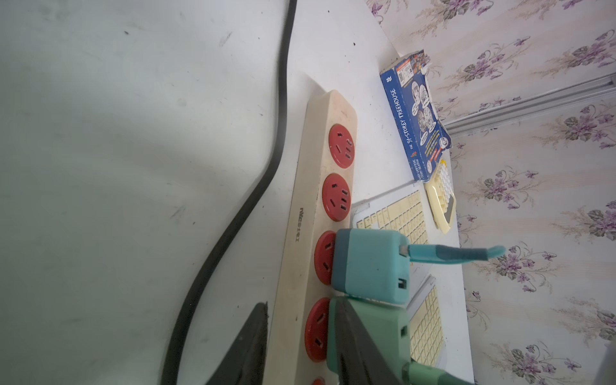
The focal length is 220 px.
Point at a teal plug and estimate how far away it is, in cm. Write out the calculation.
Location: (371, 269)
Edges: (332, 263), (409, 268)
Apparent size = sqrt((409 - 332)**2 + (268 - 263)**2) = 77 px
True size ~ 5.0 cm
Depth = focal length * true size / apparent size = 220 * 5.0 / 77 = 14.3 cm
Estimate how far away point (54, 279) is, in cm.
8.7
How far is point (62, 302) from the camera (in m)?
0.088
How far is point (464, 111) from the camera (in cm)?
70.1
